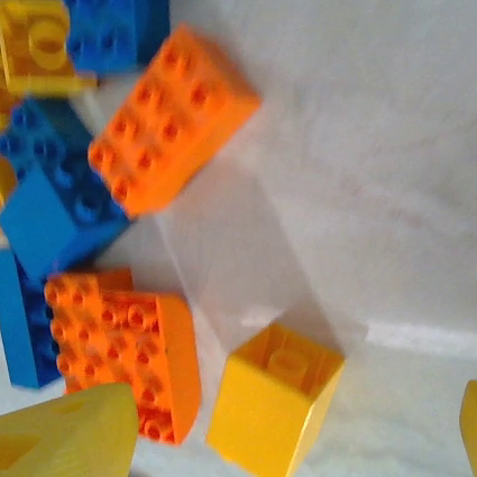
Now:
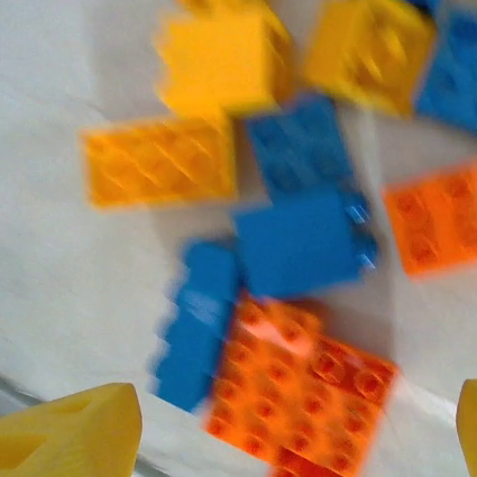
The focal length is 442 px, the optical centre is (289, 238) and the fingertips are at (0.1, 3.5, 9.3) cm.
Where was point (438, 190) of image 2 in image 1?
[116, 130]
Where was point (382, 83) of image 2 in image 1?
[57, 68]
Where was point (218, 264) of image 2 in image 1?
[7, 265]
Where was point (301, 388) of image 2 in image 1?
[105, 342]
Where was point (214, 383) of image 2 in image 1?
[56, 359]
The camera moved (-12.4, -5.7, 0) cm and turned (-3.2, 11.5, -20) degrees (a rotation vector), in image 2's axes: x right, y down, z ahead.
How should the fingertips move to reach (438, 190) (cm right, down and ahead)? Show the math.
Match in image 1: (116, 130)
Lens distortion: small
Corrected for the turn = (116, 130) rotated by (3.2, -11.5, 20) degrees = (61, 16)
Disparity in x = 61 - 438 = -377 px
Pixels from centre = 61 - 289 = -228 px
Depth = (focal length * move right - pixels from centre * move ahead) / disparity = (442 * (-12.4) - (-228) * 0) / (-377) = (-5480.8 - 0) / (-377) = -5480.8 / (-377) = 14.5 cm
Right of the camera = (x - centre x) * depth / focal length = (438 - 289) * 14.5 / 442 = 4.9 cm
Down from the camera = (y - centre y) * depth / focal length = (190 - 238) * 14.5 / 442 = -1.6 cm
From the fingertips = (right, down, depth) - fingertips = (4.9, -1.6, 14.5) - (0.1, 3.5, 9.3) = (4.8, -5.1, 5.2) cm
Between the fingers? no
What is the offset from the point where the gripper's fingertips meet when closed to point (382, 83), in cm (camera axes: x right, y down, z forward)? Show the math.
Match in image 1: (57, 68)
Lens distortion: small
Corrected for the turn = (57, 68) rotated by (3.2, -11.5, 20) degrees = (15, -82)
Disparity in x = 15 - 382 = -367 px
Pixels from centre = 15 - 289 = -274 px
Depth = (focal length * move right - pixels from centre * move ahead) / disparity = (442 * (-12.4) - (-274) * 0) / (-367) = (-5480.8 - 0) / (-367) = -5480.8 / (-367) = 14.9 cm
Right of the camera = (x - centre x) * depth / focal length = (382 - 289) * 14.9 / 442 = 3.1 cm
Down from the camera = (y - centre y) * depth / focal length = (83 - 238) * 14.9 / 442 = -5.2 cm
From the fingertips = (right, down, depth) - fingertips = (3.1, -5.2, 14.9) - (0.1, 3.5, 9.3) = (3.0, -8.7, 5.6) cm
Between the fingers? no
